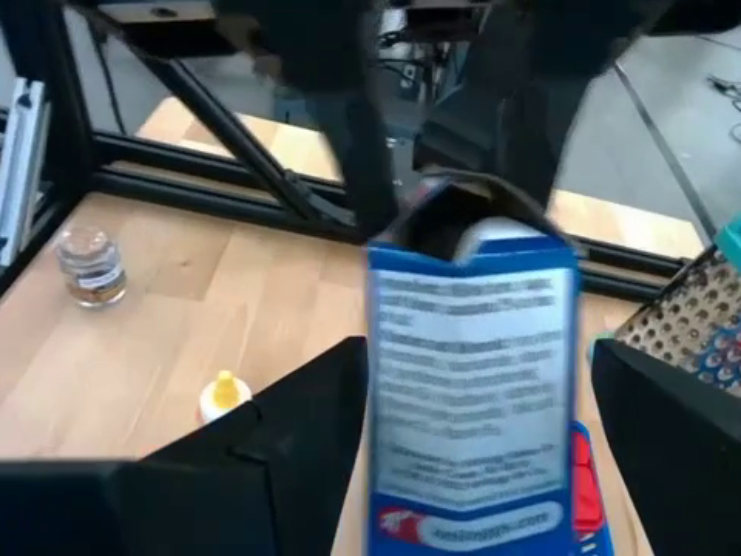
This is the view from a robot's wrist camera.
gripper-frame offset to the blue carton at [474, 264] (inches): 0.2 to the left, 1.1 up, 0.7 back
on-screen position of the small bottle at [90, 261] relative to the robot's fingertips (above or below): above
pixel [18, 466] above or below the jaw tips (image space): below
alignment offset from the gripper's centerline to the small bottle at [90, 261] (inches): 10.9 to the left, 2.7 down
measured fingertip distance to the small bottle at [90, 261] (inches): 15.2
